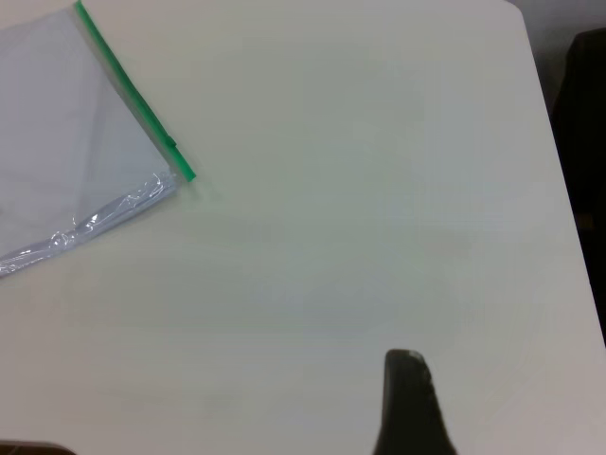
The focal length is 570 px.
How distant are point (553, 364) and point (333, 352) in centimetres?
18.4

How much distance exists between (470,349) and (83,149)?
405 mm

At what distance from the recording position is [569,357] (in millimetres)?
490

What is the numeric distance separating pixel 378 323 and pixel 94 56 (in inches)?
16.40

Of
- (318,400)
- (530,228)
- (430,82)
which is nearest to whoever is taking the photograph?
(318,400)

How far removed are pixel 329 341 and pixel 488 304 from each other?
0.146 meters

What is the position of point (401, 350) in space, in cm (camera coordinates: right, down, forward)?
(8.6, 9.8, 47.9)

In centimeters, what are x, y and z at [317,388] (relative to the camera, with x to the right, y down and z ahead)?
(1.6, 12.6, 46.5)

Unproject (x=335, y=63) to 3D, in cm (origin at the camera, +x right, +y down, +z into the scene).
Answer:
(4.2, -18.9, 64.5)

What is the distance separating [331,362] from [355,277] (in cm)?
8.1

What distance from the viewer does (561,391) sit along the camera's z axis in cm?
47.6

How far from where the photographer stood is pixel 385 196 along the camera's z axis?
560mm

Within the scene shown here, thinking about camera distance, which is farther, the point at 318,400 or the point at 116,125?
the point at 116,125

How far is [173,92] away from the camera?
2.001ft

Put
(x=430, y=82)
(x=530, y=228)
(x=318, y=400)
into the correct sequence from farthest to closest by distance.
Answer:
(x=430, y=82)
(x=530, y=228)
(x=318, y=400)

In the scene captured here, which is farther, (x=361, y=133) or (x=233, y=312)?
(x=361, y=133)

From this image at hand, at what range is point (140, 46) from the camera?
63.9 cm

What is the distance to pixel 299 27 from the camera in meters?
0.669

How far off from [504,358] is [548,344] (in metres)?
0.043

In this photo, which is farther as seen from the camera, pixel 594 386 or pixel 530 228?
pixel 530 228

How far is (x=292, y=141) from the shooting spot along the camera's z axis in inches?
23.13

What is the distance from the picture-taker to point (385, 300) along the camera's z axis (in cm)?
50.6

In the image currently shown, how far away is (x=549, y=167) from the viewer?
1.934ft
